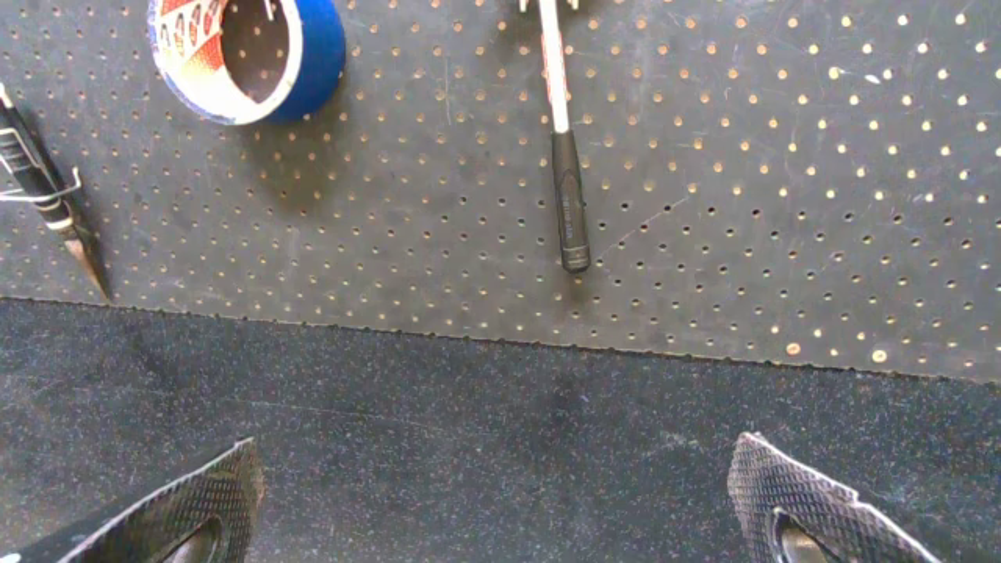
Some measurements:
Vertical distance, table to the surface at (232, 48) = 0.195 m
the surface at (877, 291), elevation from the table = 0.056 m
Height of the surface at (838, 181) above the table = 0.121 m
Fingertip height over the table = 0.148 m
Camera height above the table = 0.225 m
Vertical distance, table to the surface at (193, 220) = 0.081 m
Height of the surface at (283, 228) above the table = 0.078 m
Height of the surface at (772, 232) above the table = 0.090 m
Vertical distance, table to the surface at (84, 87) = 0.174 m
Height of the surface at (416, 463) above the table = 0.000 m
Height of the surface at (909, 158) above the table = 0.134 m
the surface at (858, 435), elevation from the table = 0.000 m
